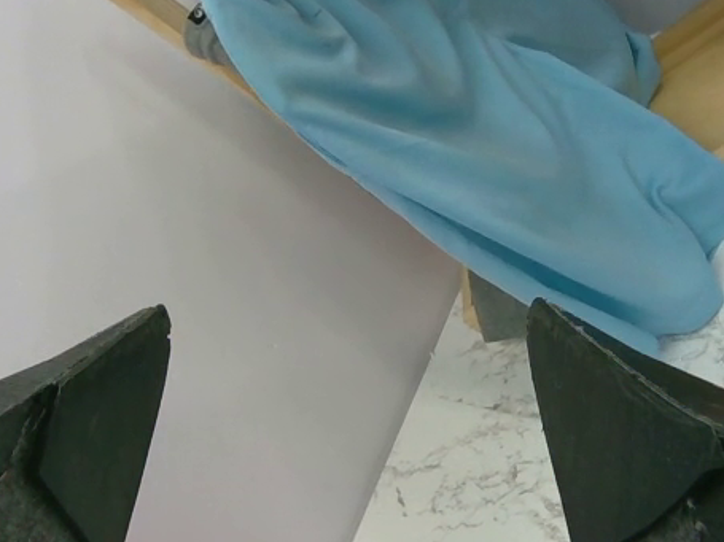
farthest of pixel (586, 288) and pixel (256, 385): pixel (256, 385)
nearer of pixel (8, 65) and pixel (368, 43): pixel (368, 43)
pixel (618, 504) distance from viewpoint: 10 cm
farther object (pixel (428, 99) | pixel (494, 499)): pixel (494, 499)
